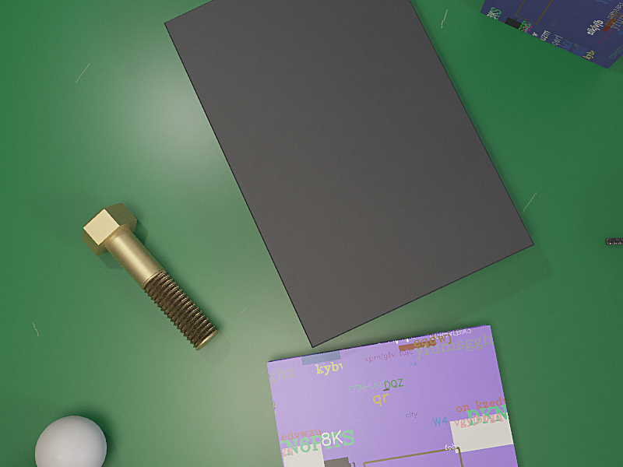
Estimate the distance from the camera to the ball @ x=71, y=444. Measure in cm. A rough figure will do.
Approx. 42 cm
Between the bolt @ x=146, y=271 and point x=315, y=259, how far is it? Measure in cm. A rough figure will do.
Approx. 11 cm
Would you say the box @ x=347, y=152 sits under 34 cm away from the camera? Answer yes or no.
No
